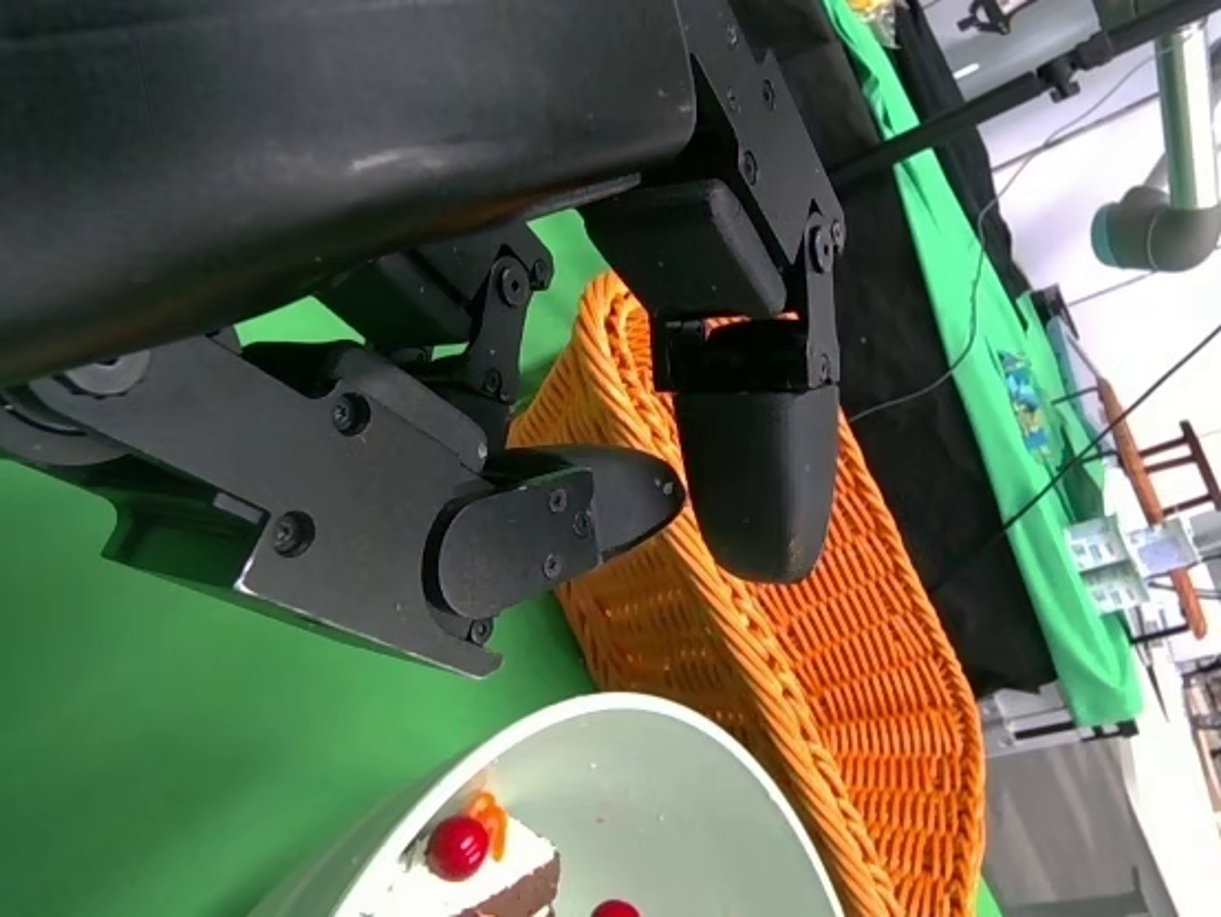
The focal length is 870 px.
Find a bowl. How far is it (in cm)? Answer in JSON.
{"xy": [666, 818], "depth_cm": 25.8}
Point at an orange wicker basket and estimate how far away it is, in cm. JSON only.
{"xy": [827, 673], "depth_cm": 46.1}
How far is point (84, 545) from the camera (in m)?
0.210
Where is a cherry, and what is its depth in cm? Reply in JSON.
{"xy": [457, 851], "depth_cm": 23.8}
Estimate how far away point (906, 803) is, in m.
0.415
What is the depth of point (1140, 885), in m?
1.108
